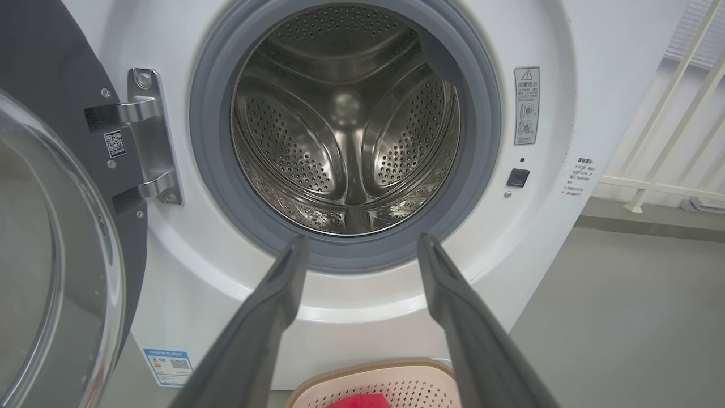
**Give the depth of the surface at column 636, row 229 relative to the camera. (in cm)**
The camera is 124.1 cm from the surface at column 636, row 229.

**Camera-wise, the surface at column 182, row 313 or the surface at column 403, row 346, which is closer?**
The surface at column 182, row 313 is closest.

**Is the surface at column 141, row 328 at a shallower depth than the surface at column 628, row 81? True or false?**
false

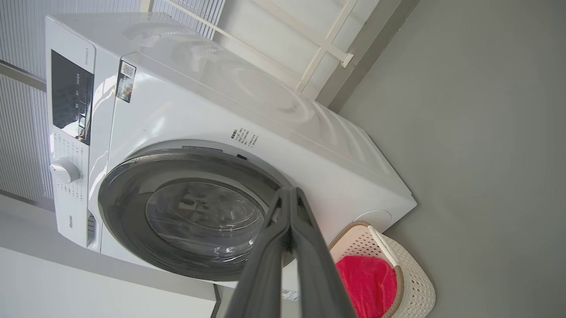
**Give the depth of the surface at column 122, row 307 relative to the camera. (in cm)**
The camera is 155.5 cm from the surface at column 122, row 307.

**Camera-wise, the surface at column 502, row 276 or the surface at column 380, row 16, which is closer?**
The surface at column 502, row 276 is closest.

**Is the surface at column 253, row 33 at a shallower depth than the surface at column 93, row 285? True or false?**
true

